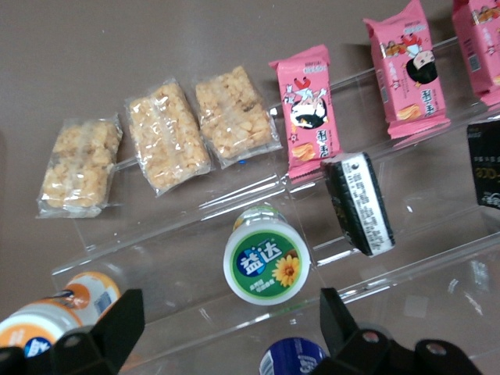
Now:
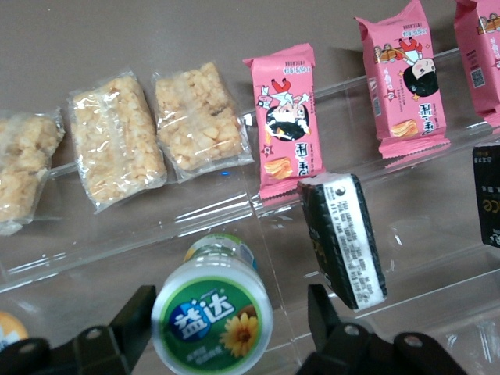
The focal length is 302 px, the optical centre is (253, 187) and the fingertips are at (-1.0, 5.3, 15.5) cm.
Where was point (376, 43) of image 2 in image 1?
[382, 41]
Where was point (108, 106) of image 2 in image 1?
[159, 109]
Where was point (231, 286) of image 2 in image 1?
[278, 236]
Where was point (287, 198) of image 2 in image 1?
[312, 176]
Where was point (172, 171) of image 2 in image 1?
[214, 160]
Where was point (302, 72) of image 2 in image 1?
[319, 70]
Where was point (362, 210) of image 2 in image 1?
[372, 179]
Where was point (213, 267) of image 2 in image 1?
[265, 224]
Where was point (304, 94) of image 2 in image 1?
[322, 89]
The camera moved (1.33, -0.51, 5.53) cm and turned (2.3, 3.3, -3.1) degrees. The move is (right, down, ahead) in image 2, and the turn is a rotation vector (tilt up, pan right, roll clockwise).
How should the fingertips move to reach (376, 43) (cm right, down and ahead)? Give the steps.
In image 1: (382, 41)
Lens distortion: small
Without the rotation = (382, 41) rotated by (-2.3, -3.3, 3.1) degrees = (367, 65)
Shift in y = 65 - 43 = 22 px
Pixels from centre = 65 - 187 = -122 px
Depth = (focal length × move down - pixels from centre × move ahead) / shift = (302 × (-0.51) - (-122) × 5.53) / 22 = (-154.02 - (-674.66)) / 22 = 520.64 / 22 = 23.7 cm
Right of the camera ≈ 9.8 cm
Down from the camera ≈ -11.5 cm
From the fingertips = (right, down, depth) - fingertips = (9.8, -11.5, 23.7) - (-1.0, 5.3, 15.5) = (10.8, -16.8, 8.2) cm
Would the fingertips close on that exact spot? no
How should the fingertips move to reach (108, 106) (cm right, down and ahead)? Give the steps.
In image 1: (159, 109)
Lens distortion: small
Without the rotation = (159, 109) rotated by (-2.3, -3.3, 3.1) degrees = (145, 115)
Shift in x = 145 - 108 = 37 px
Pixels from centre = 145 - 253 = -108 px
Depth = (focal length × move right - pixels from centre × move ahead) / shift = (302 × 1.33 - (-108) × 5.53) / 37 = (401.66 - (-597.24)) / 37 = 998.9 / 37 = 27.0 cm
Right of the camera ≈ -13.1 cm
Down from the camera ≈ -7.4 cm
From the fingertips = (right, down, depth) - fingertips = (-13.1, -7.4, 27.0) - (-1.0, 5.3, 15.5) = (-12.1, -12.7, 11.5) cm
Would the fingertips close on that exact spot? no
